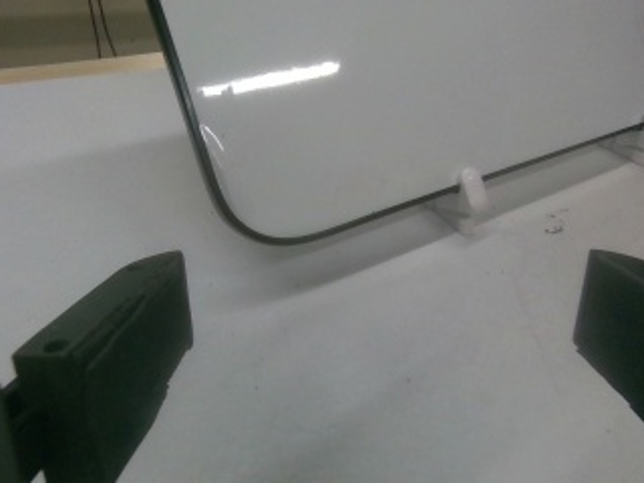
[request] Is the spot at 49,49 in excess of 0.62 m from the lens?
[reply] Yes.
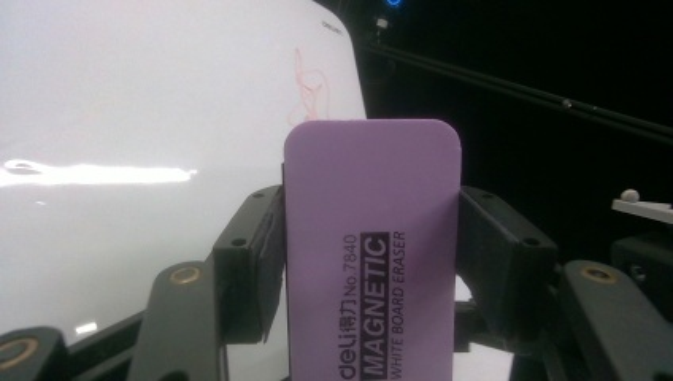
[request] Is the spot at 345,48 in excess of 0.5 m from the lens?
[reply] No.
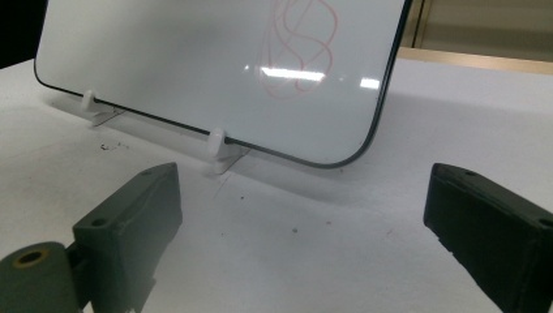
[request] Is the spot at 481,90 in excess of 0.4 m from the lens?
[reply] No.
